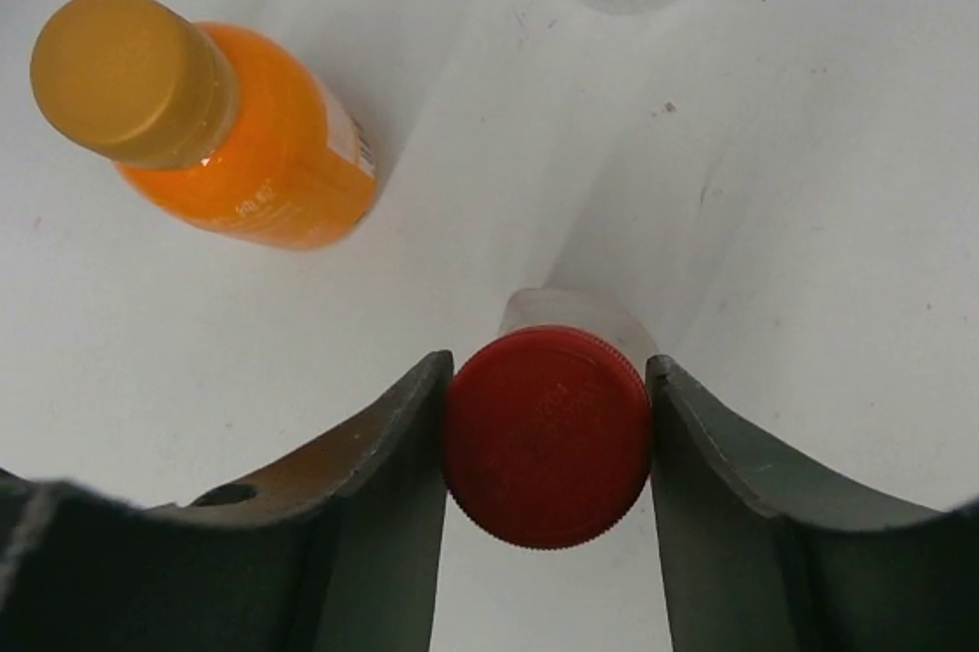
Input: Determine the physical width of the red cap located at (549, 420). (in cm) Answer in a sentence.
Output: To fit around the red cap located at (549, 420), the fingers should spread 3.6 centimeters.
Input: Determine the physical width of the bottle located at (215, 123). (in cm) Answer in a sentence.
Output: To fit around the bottle located at (215, 123), the fingers should spread 5.9 centimeters.
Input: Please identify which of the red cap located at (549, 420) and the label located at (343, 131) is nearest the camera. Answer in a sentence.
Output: Between the red cap located at (549, 420) and the label located at (343, 131), the one closer to the camera is the red cap.
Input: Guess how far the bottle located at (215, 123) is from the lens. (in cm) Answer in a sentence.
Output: The bottle located at (215, 123) is at a depth of 17.6 centimeters.
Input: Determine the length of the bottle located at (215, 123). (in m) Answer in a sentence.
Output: Tip to tip, the bottle located at (215, 123) measures about 0.117 meters.
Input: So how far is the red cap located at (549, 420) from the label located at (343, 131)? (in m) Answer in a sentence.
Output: As the crow flies, the red cap located at (549, 420) to the label located at (343, 131) is 0.156 meters.
